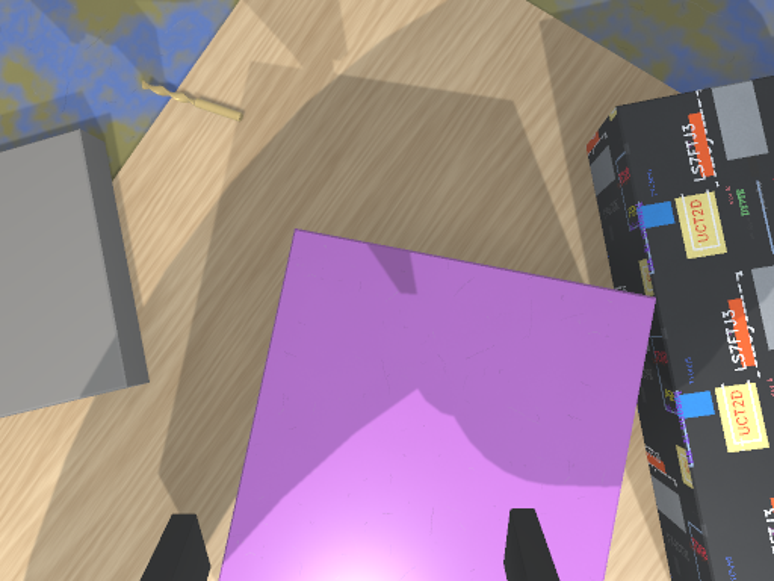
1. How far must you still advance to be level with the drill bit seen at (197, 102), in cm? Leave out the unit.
20.9
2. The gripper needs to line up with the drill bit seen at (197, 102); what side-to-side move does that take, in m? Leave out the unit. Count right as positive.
-0.090
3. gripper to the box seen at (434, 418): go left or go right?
right
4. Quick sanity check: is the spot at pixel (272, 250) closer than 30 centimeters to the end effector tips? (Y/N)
Y.
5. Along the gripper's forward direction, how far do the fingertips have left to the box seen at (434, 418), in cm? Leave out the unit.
5.8
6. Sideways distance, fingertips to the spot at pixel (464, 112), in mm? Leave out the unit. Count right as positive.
45
